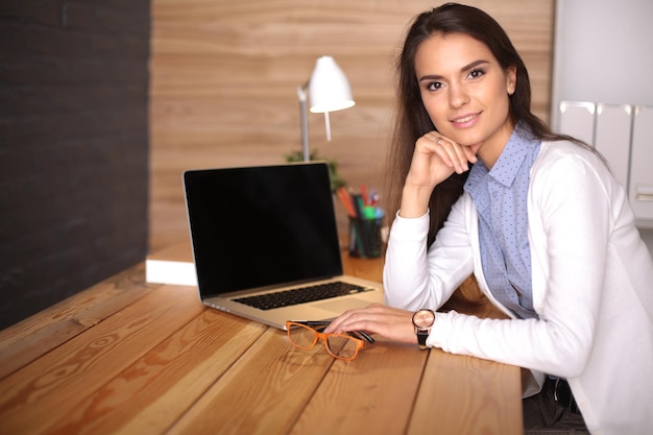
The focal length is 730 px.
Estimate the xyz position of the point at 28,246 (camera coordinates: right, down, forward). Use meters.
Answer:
(-0.85, 0.08, 2.09)

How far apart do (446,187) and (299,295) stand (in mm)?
385

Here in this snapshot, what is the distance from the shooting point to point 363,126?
237cm

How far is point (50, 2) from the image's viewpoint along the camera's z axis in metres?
2.09

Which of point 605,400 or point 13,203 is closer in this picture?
point 605,400

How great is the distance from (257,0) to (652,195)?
135 centimetres

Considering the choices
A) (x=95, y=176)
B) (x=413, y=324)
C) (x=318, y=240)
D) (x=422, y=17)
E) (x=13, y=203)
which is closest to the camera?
(x=413, y=324)

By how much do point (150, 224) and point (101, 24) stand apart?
70 centimetres

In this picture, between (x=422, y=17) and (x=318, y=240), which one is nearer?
(x=422, y=17)

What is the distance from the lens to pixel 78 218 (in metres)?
2.31

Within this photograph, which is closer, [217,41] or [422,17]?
[422,17]

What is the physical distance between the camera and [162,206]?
2.58 metres

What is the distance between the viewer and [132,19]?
7.97ft

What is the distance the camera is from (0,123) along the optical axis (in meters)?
1.92

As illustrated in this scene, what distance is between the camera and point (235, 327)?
1.31m

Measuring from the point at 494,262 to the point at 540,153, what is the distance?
0.24 meters

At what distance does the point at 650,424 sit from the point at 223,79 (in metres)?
1.73

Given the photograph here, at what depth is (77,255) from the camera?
232 cm

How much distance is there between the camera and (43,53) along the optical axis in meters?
2.07

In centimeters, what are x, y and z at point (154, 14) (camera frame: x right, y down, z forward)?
(-58, -68, 246)

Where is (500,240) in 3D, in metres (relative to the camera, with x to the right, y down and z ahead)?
(0.33, 0.04, 1.39)

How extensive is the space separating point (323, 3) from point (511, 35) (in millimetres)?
594

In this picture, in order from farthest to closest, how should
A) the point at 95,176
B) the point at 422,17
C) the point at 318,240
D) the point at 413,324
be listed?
the point at 95,176
the point at 318,240
the point at 422,17
the point at 413,324
